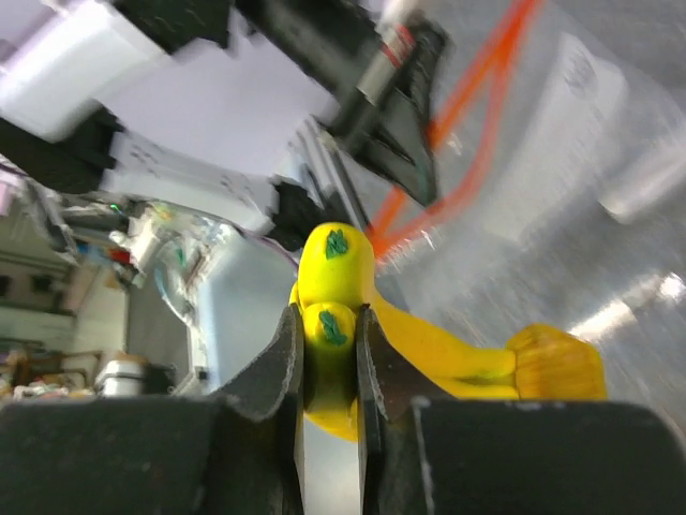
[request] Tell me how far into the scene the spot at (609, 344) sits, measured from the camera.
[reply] 14.0 in
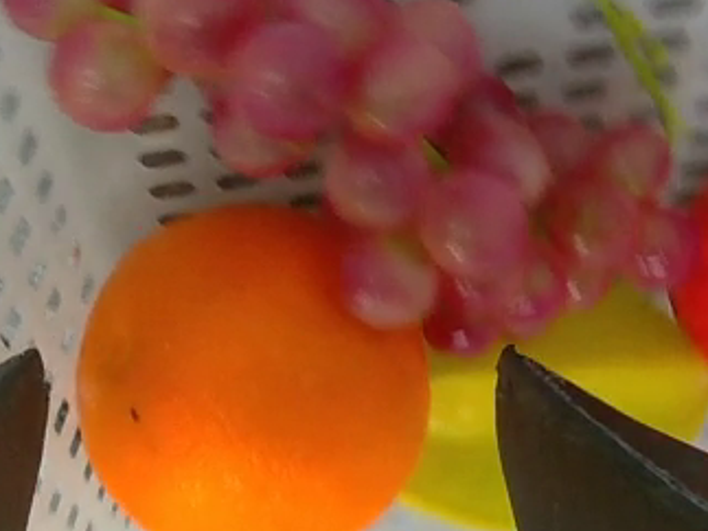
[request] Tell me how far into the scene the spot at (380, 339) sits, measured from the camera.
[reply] 6.4 in
